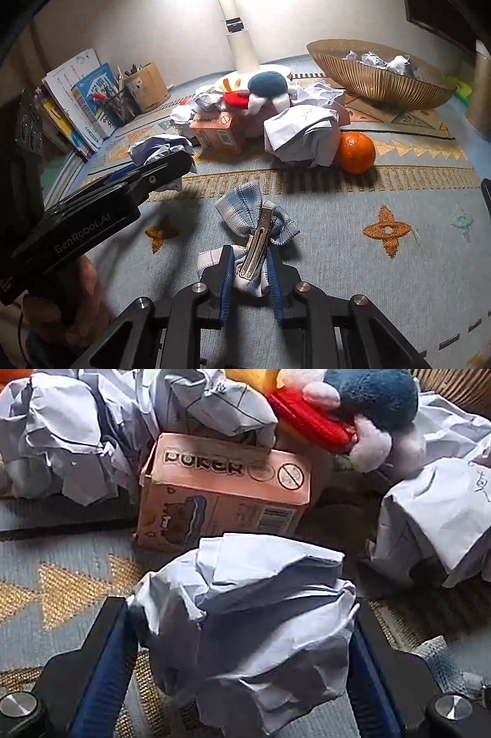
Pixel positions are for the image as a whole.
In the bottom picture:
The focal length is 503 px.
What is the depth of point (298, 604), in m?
0.10
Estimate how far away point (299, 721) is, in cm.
15.1
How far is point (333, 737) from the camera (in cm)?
14.8
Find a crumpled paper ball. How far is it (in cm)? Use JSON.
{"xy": [250, 638], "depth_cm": 10.0}
